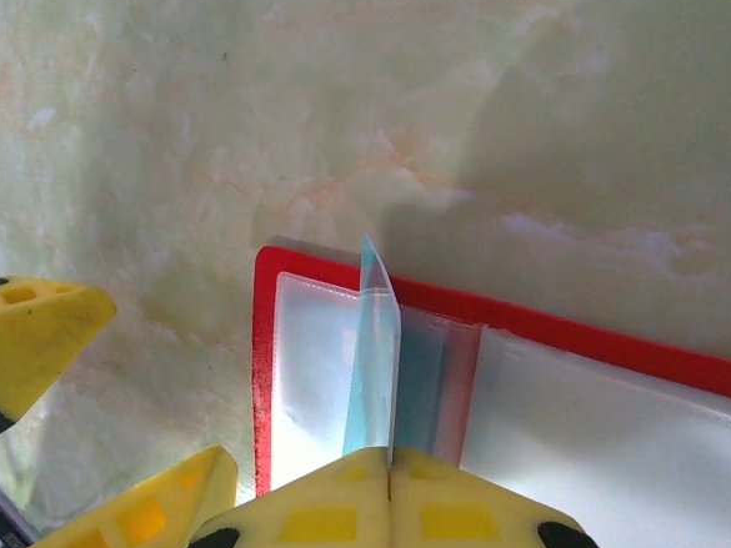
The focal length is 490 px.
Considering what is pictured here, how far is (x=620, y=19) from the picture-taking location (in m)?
0.090

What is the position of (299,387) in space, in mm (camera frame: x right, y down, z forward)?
(-20, 35, 149)

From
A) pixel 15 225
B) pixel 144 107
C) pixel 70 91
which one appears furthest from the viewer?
pixel 15 225

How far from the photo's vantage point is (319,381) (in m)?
0.144

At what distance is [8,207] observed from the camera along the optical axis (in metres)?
0.271

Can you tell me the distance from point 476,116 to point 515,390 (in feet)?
0.203

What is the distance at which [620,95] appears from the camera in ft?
0.302

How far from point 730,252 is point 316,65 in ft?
0.350

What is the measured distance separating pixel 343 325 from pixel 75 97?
16.6cm

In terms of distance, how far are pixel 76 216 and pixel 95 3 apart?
0.090 metres

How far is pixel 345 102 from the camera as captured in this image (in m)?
0.130

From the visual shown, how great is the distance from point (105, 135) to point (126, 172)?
0.81 inches

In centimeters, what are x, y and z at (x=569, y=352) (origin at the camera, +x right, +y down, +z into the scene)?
(4.3, 1.7, 10.2)

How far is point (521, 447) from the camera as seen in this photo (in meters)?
0.108

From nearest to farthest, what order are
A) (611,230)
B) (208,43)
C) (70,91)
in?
(611,230)
(208,43)
(70,91)

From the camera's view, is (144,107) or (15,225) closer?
(144,107)

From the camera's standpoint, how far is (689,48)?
85mm

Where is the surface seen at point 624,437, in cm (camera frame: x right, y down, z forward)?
(5.1, 3.3, 9.4)

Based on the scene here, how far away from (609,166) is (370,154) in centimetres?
5.8

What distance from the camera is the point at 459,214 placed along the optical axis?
0.115 metres

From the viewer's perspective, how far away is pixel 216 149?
6.39 inches

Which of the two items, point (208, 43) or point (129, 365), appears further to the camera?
point (129, 365)

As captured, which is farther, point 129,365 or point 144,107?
point 129,365
